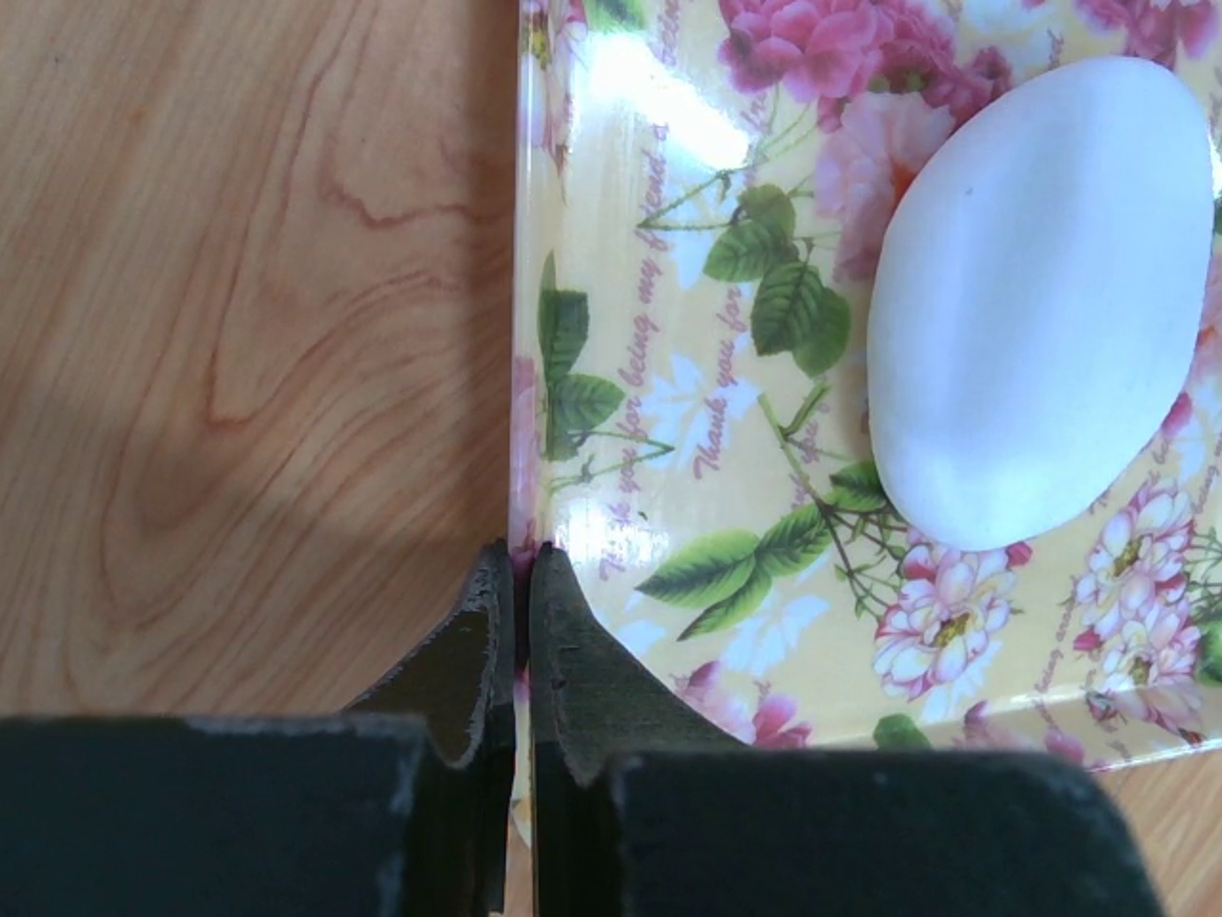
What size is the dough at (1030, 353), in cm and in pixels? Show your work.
Physical span ≈ 8.9 cm
Edge pixels: (1003, 544), (1072, 64)
Span in the image = √((1072 - 1003)² + (544 - 64)²) = 485 px
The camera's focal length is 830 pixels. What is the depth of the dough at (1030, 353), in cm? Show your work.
Distance = focal length × physical span / span in the image = 830 × 8.9 / 485 = 15.2 cm
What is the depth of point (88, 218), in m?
0.12
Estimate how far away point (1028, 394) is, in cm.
15.3
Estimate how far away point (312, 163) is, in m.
0.12
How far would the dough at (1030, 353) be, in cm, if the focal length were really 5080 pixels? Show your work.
Distance = focal length × physical span / span in the image = 5080 × 8.9 / 485 = 93.2 cm
